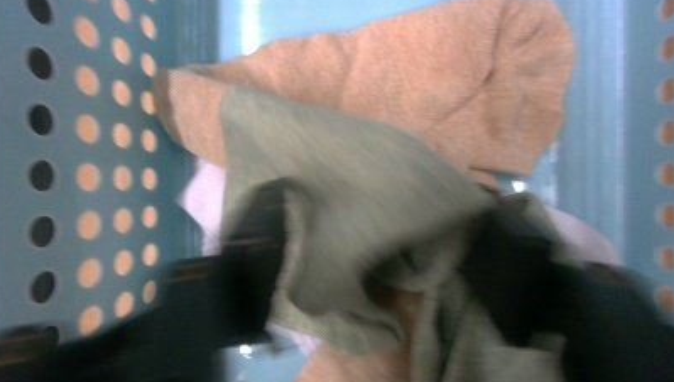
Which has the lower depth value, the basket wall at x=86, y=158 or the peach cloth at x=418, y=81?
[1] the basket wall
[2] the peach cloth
[1] the basket wall

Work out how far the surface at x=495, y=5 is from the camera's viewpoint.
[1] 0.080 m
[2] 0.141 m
[2] 0.141 m

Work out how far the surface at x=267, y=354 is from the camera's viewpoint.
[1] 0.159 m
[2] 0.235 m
[1] 0.159 m

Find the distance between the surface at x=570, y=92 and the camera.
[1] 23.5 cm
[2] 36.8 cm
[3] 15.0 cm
[3] 15.0 cm

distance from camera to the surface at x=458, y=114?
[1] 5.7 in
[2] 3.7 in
[1] 5.7 in

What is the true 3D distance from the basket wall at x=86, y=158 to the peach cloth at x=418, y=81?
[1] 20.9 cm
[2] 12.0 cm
[2] 12.0 cm

